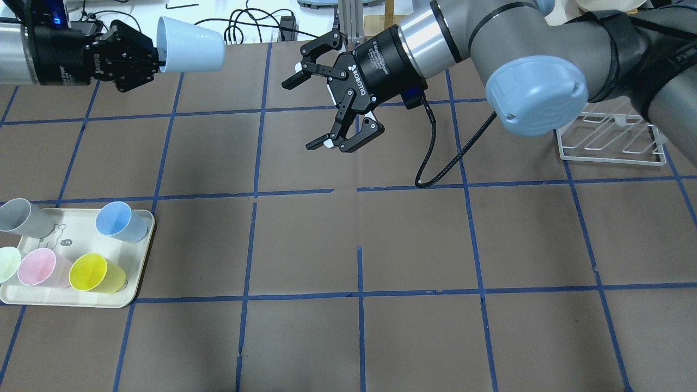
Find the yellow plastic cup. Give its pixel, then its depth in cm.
(90, 271), 79.6 cm
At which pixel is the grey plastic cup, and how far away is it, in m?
(17, 215), 0.851 m
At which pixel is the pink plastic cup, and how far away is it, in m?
(42, 267), 0.804 m
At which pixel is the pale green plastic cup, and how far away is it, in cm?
(10, 260), 80.1 cm
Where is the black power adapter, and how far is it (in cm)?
(288, 30), 118.5 cm
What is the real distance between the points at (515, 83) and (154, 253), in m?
0.804
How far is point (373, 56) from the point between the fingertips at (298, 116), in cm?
14.1
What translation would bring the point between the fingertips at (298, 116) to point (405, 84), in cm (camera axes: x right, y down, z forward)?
13.6, -2.1, -7.5
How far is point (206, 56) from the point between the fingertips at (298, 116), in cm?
17.0
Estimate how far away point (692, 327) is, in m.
0.726
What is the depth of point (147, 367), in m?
0.748
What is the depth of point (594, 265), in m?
0.786
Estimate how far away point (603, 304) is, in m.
0.752
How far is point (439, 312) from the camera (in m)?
0.765
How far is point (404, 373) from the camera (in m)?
0.718
